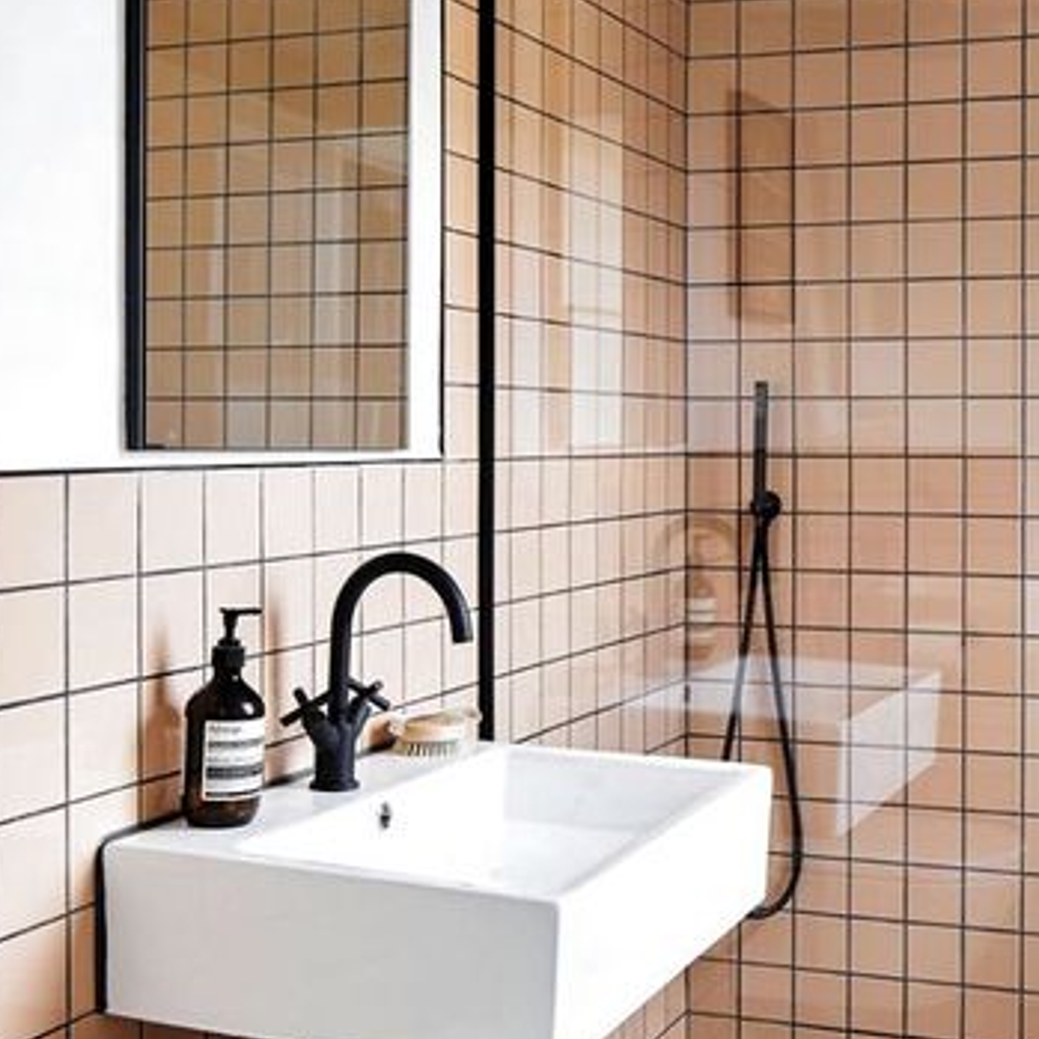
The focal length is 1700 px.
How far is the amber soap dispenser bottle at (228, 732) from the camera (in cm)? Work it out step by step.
Endpoints: (230, 608), (222, 828)
Real size: about 24.8 cm
Apparent size = sqrt((230 - 222)^2 + (828 - 608)^2) = 220 px
Distance from the camera = focal length * real size / apparent size = 1700 * 24.8 / 220 = 191.6 cm
